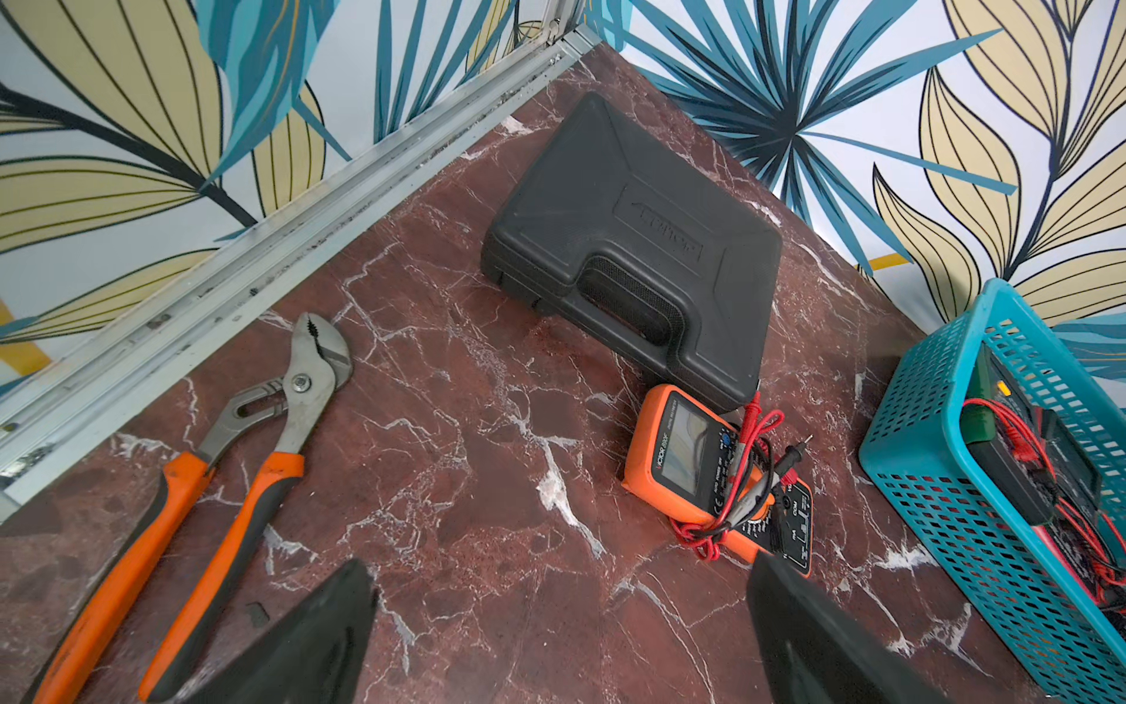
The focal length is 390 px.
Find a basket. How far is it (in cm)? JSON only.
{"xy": [991, 538], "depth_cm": 32.6}
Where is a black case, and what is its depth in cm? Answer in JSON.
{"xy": [623, 245], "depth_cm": 29.9}
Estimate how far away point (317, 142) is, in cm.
32.1
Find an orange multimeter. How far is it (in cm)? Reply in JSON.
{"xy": [682, 460], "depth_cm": 28.0}
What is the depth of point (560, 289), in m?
0.283
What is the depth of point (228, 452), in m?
0.226
